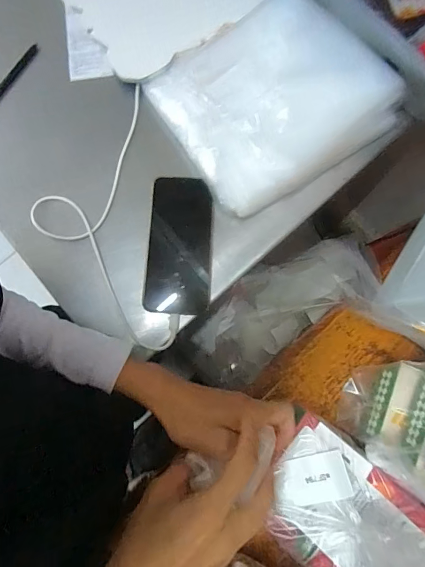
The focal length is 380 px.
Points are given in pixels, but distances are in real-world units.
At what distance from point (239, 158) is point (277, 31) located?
0.180 meters

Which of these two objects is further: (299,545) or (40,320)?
(299,545)

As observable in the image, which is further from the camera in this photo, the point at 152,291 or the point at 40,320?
the point at 152,291

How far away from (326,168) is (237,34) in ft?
0.694

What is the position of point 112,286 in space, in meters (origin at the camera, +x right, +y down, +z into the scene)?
(-0.129, 0.000, 0.462)

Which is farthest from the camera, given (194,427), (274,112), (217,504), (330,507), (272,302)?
(272,302)

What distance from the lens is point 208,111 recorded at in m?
0.459

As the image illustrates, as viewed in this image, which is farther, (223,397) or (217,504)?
(223,397)

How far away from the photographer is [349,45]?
1.536 feet

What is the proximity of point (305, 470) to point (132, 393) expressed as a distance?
199mm

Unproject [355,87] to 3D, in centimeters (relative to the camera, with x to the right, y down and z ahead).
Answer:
(17.3, -24.6, 45.8)

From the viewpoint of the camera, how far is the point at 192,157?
1.525ft

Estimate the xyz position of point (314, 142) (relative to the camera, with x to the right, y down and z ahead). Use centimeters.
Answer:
(11.8, -17.2, 44.6)

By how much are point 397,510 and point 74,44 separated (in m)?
0.708

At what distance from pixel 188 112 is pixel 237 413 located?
35.6 centimetres

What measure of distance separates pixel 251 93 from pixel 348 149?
141mm

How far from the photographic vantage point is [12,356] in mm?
313

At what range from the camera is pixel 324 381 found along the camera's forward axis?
1.584 feet

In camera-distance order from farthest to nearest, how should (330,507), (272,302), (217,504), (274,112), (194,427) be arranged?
1. (272,302)
2. (274,112)
3. (330,507)
4. (194,427)
5. (217,504)

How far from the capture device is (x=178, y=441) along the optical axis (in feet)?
1.061

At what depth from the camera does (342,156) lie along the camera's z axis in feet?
1.546

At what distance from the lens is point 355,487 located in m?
0.412

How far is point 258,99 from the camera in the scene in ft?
1.478
